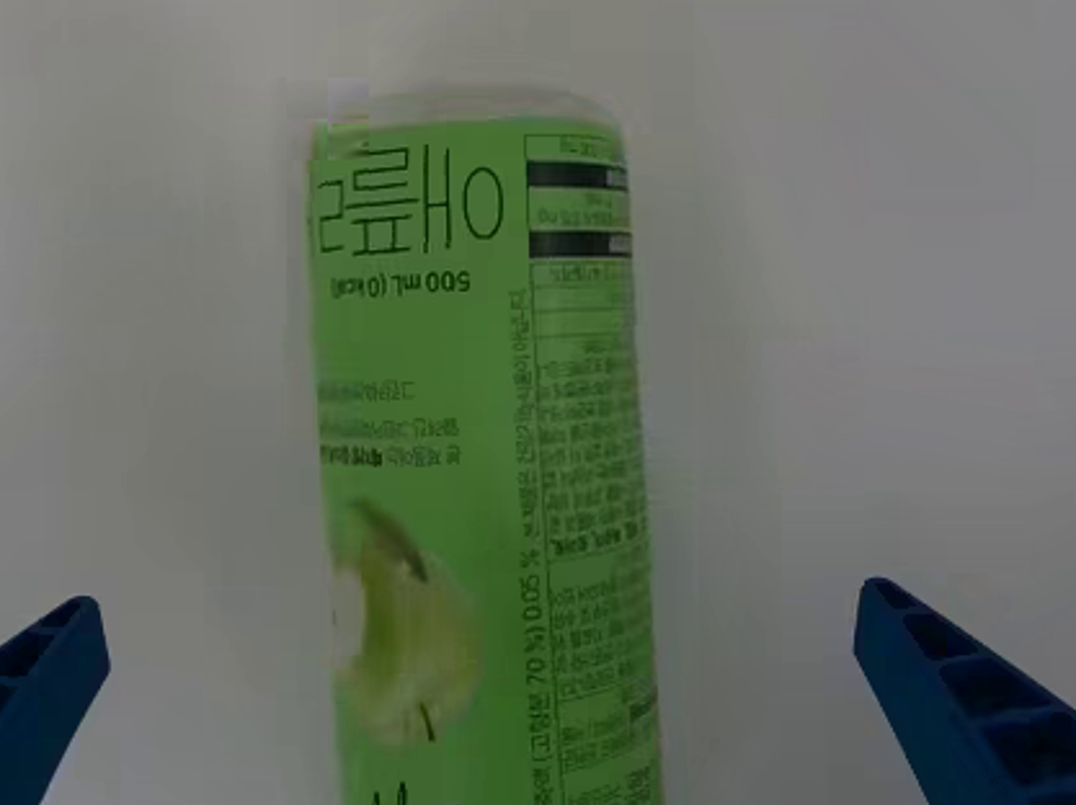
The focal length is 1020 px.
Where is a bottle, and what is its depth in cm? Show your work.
Position in the image: (473, 310)
Edge pixels: (336, 632), (650, 614)
Apparent span = √((650 − 336)² + (632 − 614)²) = 315 px
Physical span ≈ 5.8 cm
Depth = focal length × physical span / apparent span = 1020 × 5.8 / 315 = 18.8 cm
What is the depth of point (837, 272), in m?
0.226
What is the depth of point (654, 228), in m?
0.230
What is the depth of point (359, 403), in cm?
17.9
